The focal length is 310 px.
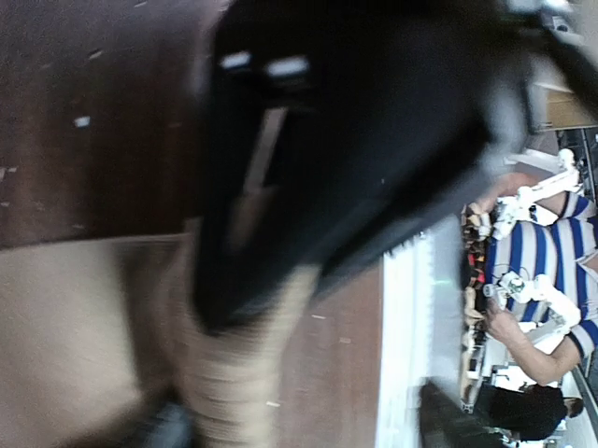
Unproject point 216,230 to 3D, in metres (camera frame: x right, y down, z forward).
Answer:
(-0.021, -0.001, 0.071)

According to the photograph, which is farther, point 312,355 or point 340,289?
point 340,289

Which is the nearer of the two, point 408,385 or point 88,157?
point 88,157

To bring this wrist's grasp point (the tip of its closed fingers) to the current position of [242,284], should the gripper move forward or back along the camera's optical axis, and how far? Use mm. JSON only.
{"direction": "back", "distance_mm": 29}

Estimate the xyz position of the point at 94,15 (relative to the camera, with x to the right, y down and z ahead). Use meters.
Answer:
(-0.067, -0.069, 0.067)

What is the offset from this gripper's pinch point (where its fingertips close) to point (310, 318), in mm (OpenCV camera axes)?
(1, -11, 59)

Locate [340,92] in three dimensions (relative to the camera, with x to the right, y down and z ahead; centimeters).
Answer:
(0.5, -2.0, 4.2)

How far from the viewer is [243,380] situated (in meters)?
0.076

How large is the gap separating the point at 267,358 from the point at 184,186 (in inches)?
2.41

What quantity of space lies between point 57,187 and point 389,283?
21.8cm

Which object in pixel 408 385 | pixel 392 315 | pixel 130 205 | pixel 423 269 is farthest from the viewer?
pixel 423 269

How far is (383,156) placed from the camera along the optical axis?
46 millimetres

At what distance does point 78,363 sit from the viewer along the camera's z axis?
66mm

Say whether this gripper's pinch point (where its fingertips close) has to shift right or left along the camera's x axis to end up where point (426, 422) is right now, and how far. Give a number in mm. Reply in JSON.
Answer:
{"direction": "right", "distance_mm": 37}

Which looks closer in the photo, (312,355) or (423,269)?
(312,355)

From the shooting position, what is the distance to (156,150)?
0.295ft

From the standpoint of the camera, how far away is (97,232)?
0.074m

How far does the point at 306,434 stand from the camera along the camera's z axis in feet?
0.473

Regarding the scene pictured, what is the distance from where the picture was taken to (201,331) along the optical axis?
0.075 meters

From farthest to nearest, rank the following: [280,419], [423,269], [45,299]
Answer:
[423,269] > [280,419] > [45,299]

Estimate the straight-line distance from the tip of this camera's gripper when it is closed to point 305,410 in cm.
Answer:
6.5

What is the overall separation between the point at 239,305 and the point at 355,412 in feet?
0.549

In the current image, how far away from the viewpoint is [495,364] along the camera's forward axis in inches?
31.19

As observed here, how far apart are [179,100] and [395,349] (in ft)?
0.775

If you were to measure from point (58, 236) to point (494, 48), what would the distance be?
0.105 m

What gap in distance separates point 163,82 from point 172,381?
100 mm

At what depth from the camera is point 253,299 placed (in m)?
0.066
